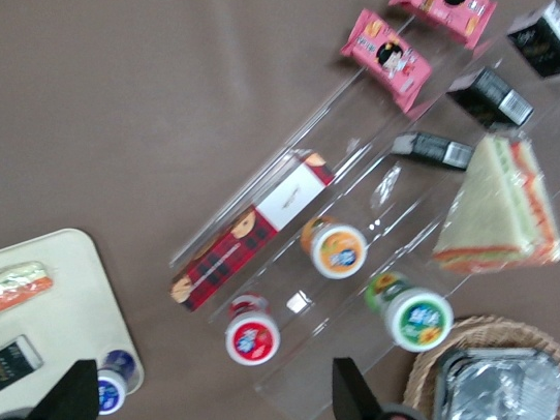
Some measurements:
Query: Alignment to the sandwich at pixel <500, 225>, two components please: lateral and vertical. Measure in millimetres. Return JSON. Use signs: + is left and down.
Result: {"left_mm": -233, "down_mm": -29}
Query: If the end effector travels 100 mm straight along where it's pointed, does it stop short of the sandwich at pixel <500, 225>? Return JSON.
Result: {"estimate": true}
